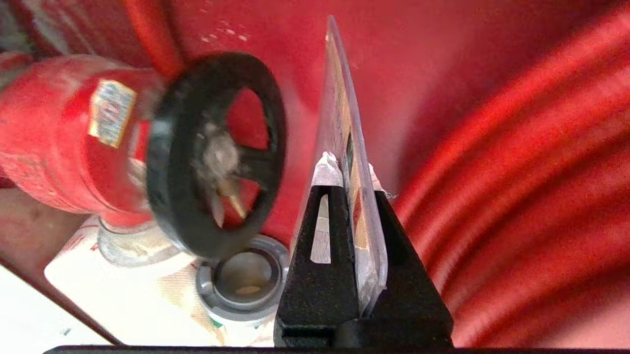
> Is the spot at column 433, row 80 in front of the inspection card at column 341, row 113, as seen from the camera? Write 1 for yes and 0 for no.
0
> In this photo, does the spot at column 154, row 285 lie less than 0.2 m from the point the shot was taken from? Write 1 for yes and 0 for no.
0
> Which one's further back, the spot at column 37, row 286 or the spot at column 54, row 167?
The spot at column 37, row 286, by depth.
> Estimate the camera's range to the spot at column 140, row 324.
Depth: 0.34 m.
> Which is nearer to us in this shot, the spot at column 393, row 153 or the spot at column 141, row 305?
The spot at column 393, row 153 sits closer.
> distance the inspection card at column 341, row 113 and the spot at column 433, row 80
Best guess: 0.10 m.
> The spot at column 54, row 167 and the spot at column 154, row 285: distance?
They're about 0.17 m apart.
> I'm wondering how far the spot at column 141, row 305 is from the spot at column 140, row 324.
It's about 0.04 m.
